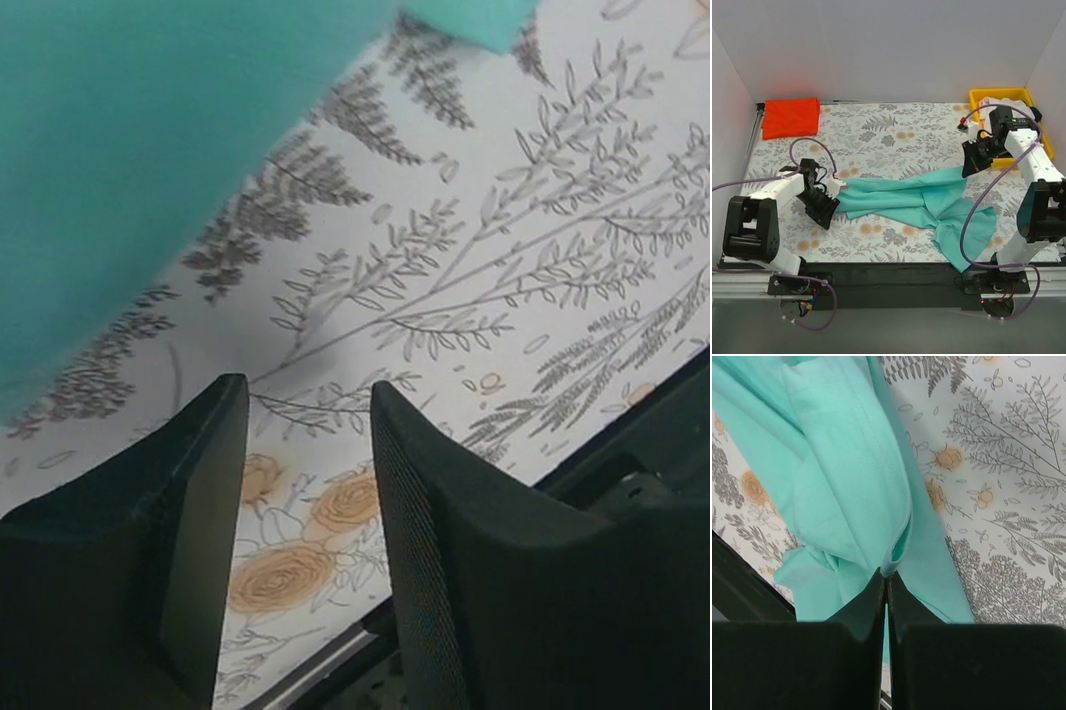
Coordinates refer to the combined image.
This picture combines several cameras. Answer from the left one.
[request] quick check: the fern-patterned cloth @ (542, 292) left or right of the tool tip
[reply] right
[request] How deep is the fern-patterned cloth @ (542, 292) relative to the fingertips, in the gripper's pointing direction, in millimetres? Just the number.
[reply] 33
